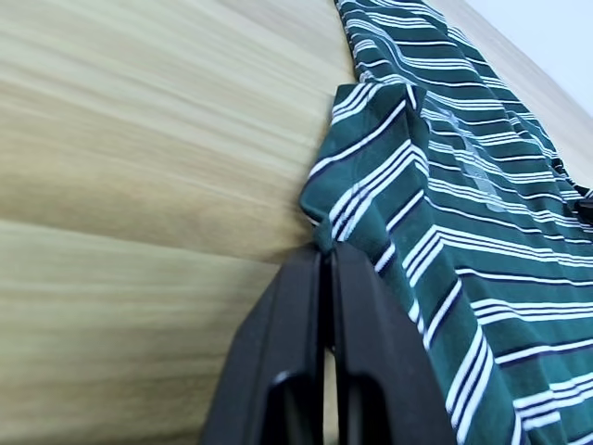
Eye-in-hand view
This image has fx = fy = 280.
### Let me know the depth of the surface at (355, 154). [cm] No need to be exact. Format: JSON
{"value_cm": 14}

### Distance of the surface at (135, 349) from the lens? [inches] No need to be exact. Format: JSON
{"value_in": 3}

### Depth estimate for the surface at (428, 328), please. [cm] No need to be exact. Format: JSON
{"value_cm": 11}

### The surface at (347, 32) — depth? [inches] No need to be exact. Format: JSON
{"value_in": 8}

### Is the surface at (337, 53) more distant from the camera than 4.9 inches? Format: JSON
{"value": true}

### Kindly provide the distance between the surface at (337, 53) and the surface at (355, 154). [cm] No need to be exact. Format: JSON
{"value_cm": 10}

